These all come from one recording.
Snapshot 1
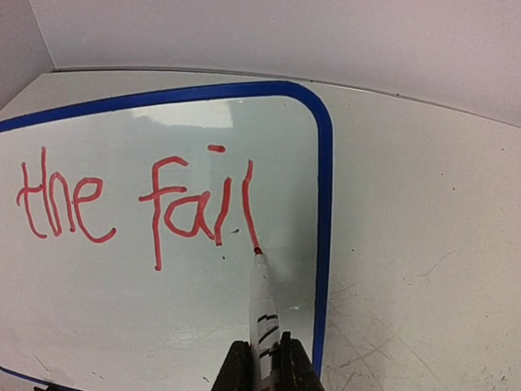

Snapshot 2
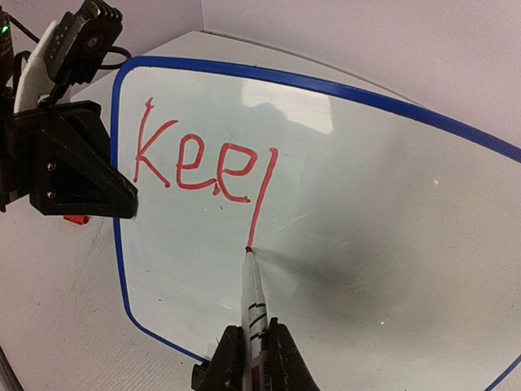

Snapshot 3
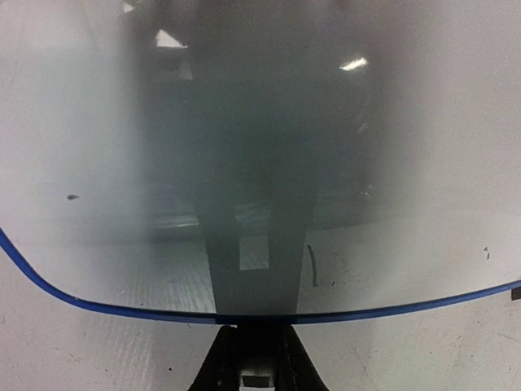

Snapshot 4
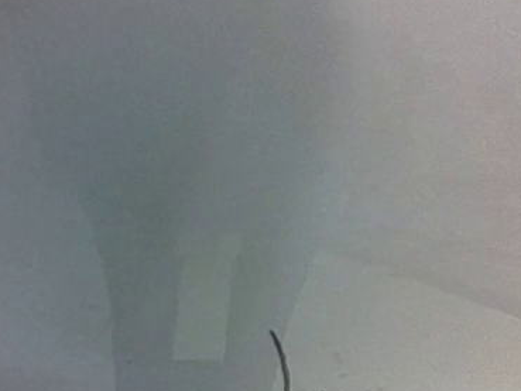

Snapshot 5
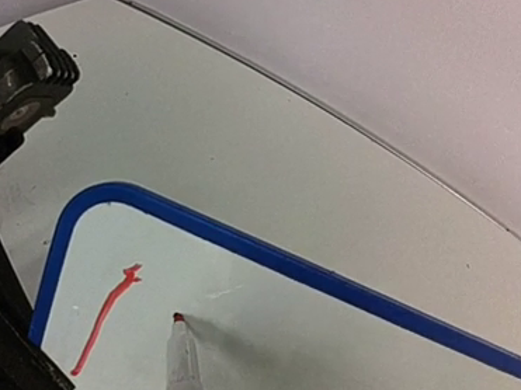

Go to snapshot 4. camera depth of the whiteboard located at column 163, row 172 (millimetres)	119
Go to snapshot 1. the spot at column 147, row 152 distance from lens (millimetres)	127
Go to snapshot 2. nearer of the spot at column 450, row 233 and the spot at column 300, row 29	spot at column 450, row 233
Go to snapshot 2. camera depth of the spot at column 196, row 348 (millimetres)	193
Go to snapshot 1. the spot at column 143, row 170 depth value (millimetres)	130
